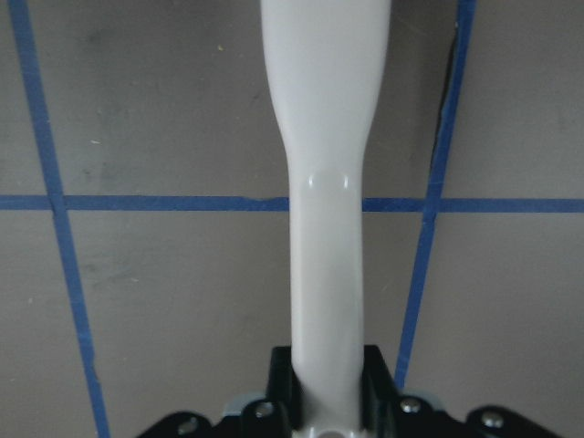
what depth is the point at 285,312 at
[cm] 30.3 centimetres
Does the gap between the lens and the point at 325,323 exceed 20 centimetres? No
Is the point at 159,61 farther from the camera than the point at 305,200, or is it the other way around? The point at 159,61
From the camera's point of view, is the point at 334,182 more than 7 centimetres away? Yes
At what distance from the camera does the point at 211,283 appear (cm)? 29.1 centimetres
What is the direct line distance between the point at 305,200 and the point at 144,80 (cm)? 15.2 centimetres
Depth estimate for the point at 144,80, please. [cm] 23.6 centimetres
